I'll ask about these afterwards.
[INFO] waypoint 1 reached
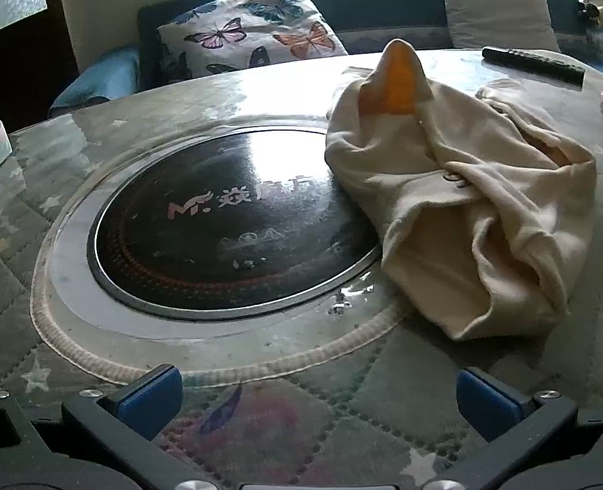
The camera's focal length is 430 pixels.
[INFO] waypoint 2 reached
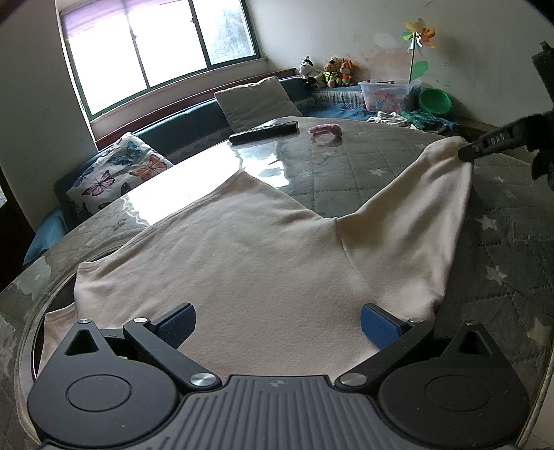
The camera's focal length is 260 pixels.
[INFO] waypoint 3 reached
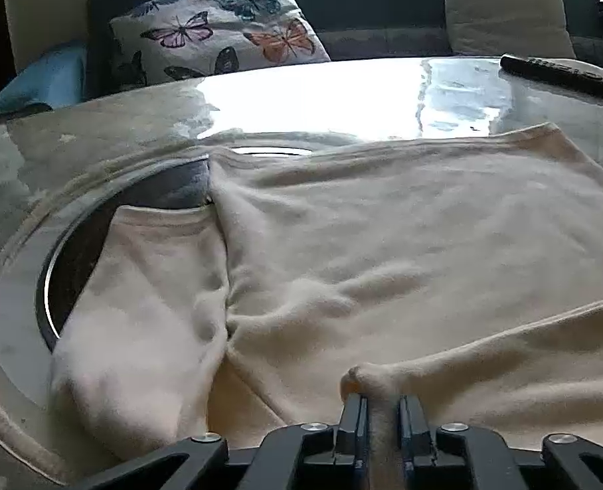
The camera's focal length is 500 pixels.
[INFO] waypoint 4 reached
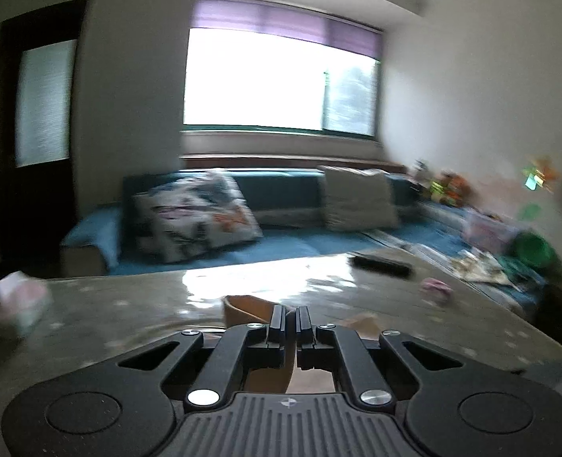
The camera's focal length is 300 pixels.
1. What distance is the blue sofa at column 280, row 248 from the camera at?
65.9 inches
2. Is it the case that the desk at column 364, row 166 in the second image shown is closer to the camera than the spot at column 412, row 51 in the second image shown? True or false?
True
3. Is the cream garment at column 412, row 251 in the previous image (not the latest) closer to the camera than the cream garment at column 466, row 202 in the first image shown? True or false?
False
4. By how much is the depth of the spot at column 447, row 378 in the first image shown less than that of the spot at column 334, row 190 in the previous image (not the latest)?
5.8 inches
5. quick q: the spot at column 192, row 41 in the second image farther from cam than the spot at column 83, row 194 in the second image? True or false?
True
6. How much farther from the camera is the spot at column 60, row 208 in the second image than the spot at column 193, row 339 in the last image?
45.9 inches
